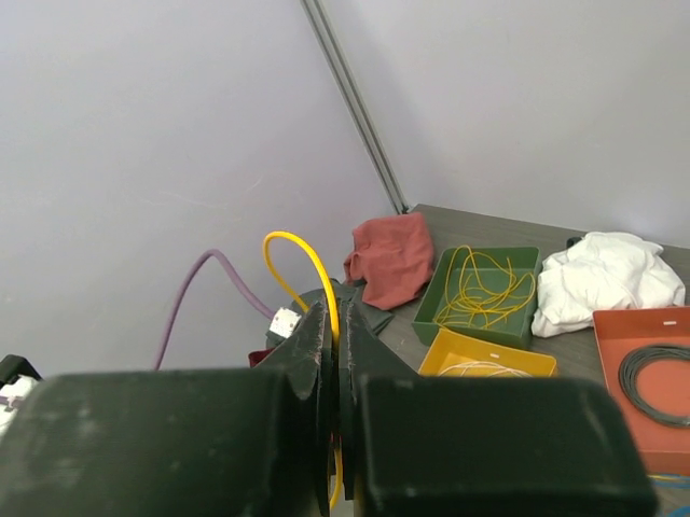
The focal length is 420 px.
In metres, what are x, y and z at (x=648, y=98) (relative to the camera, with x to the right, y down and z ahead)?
(0.411, -0.217, 0.568)

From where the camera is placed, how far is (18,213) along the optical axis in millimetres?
634

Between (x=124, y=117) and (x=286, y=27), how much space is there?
36.4 cm

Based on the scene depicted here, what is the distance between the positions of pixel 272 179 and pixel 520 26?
1.724 feet

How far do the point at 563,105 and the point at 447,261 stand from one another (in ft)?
1.11

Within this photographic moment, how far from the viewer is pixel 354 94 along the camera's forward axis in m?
0.95

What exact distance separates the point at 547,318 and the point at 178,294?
0.66 m

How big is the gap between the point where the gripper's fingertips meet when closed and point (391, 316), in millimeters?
703

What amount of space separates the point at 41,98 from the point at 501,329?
2.645 feet

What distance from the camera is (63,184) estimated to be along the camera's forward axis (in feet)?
2.17

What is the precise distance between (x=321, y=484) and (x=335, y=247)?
3.191 ft

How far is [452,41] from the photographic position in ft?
2.32

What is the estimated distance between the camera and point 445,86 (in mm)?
785

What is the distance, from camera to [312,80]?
35.30 inches

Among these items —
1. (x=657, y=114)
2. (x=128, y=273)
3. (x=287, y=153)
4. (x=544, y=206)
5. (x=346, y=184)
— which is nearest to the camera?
(x=657, y=114)

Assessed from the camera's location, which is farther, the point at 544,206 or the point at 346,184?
the point at 346,184

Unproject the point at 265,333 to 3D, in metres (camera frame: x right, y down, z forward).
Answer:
(-0.185, 0.173, 0.968)

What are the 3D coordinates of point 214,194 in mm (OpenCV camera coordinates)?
(-257, -124, 818)

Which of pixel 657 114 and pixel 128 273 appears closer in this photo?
pixel 657 114

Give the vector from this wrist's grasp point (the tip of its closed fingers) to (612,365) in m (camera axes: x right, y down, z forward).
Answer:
(0.381, 0.135, 0.444)

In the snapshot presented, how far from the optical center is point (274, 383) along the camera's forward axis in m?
0.04

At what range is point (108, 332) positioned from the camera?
0.75m

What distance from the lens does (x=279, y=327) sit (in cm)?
33.5

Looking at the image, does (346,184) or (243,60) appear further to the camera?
(346,184)

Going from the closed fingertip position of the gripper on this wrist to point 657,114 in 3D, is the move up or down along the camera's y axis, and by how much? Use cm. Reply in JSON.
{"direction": "up", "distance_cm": 21.6}

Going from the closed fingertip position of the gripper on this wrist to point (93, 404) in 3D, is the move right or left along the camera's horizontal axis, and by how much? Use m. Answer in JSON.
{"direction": "left", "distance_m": 0.017}

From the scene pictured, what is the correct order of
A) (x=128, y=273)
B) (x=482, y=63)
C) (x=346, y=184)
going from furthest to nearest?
(x=346, y=184)
(x=128, y=273)
(x=482, y=63)
